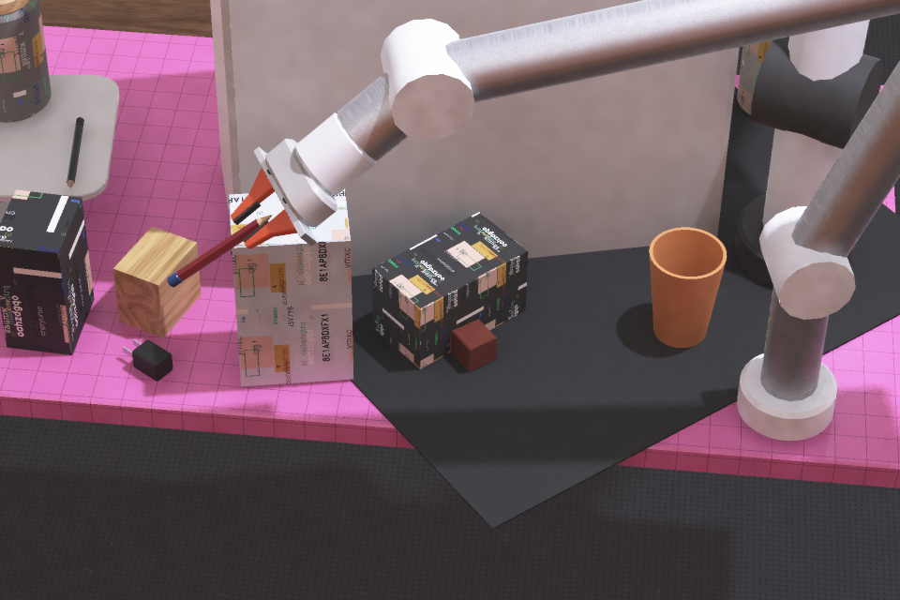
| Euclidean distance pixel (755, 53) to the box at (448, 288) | 0.45m |
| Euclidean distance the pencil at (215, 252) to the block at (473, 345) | 0.32m |
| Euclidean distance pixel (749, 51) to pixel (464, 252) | 0.41m |
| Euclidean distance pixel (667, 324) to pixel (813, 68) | 0.26m |
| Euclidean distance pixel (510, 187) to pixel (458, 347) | 0.16m |
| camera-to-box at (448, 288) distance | 2.12m |
